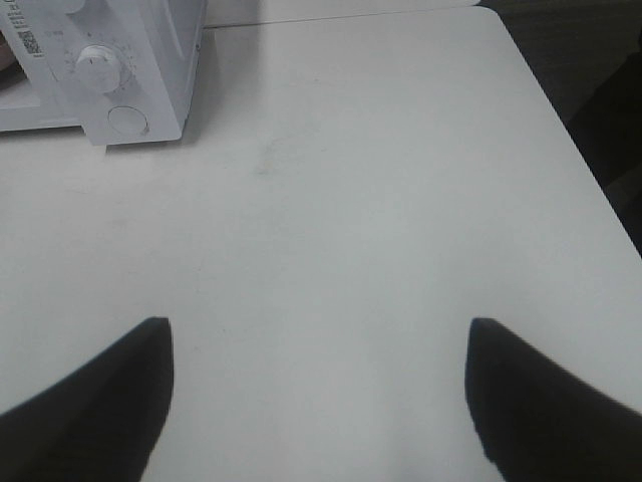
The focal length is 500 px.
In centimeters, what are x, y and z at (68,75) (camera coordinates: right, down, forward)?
(-22.5, -13.0, 45.2)

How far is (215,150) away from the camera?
53.0 centimetres

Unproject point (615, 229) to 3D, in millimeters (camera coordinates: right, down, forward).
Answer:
(256, 7, 439)

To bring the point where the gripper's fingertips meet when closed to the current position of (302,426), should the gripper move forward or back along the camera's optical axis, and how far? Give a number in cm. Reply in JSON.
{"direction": "forward", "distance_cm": 22.2}

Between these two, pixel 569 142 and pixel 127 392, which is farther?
pixel 569 142

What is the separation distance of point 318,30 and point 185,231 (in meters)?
0.368

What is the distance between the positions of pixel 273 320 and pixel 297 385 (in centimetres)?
5.6

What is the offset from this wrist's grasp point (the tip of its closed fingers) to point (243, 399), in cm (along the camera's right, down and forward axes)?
(-5.5, 9.4, 23.6)

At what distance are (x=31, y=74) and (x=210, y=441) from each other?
0.350 meters

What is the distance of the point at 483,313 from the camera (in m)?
0.391

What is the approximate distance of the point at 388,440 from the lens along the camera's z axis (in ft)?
1.094

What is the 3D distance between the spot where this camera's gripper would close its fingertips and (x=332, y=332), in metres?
0.270

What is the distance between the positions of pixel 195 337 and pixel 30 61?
281mm

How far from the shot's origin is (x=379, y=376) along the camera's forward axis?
0.362m

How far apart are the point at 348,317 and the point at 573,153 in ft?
0.964

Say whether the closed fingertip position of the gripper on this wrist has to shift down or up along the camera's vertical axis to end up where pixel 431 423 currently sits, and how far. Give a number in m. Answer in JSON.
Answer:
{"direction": "down", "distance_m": 0.104}

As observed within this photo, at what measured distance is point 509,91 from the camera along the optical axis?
0.574 m

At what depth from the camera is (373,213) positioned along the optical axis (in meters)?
0.463

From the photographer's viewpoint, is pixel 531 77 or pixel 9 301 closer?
pixel 9 301

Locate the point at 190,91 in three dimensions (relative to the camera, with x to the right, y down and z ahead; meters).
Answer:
(-0.144, -0.143, 0.554)

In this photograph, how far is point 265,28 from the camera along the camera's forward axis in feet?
2.256

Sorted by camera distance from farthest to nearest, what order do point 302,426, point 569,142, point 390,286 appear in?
1. point 569,142
2. point 390,286
3. point 302,426

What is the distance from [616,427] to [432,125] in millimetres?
493

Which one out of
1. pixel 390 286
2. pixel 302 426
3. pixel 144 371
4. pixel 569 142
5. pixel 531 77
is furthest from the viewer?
pixel 531 77

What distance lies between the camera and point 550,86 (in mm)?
1760

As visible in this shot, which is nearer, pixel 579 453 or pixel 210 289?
pixel 579 453

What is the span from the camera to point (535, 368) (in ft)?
0.307
